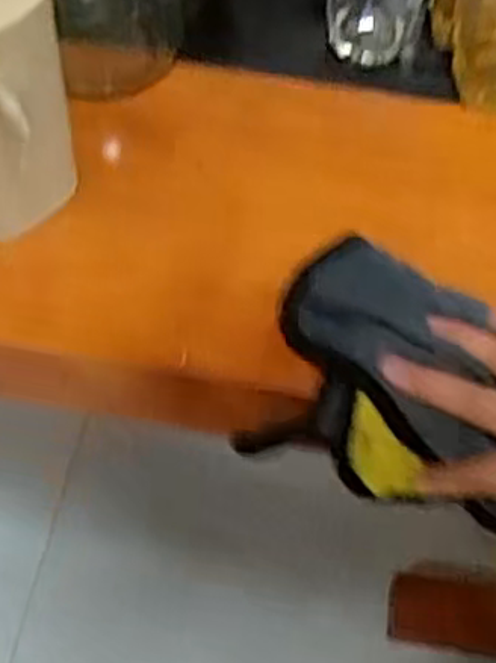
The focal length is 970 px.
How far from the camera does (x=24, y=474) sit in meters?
1.283

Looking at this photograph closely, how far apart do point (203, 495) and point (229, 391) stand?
0.776 meters

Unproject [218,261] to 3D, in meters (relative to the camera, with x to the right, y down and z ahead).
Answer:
(-0.018, -0.043, 0.595)

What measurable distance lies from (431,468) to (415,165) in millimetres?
219

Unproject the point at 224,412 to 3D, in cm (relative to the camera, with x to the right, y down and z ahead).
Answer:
(-1.4, 4.7, 56.1)

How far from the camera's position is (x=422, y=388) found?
1.733ft

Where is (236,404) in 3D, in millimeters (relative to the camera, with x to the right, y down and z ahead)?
(-7, 42, 557)

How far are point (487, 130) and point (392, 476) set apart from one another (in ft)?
0.849

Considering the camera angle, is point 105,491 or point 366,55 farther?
point 105,491

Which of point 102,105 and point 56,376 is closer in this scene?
point 56,376

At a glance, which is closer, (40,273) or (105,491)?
(40,273)

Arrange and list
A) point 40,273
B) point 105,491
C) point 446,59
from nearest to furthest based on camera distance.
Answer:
point 40,273 < point 446,59 < point 105,491

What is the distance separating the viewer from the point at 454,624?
119.3cm

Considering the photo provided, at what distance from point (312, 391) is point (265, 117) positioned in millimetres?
213

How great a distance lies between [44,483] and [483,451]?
85.3 centimetres

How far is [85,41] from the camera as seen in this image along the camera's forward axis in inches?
26.86

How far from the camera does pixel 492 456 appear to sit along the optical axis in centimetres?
51.9

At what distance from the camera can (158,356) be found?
0.569 meters

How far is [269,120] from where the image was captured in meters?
0.661

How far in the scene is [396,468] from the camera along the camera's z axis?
0.548 m

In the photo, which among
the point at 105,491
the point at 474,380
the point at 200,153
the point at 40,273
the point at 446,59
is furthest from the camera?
the point at 105,491

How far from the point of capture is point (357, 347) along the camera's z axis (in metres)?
0.545

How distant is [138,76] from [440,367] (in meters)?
0.320
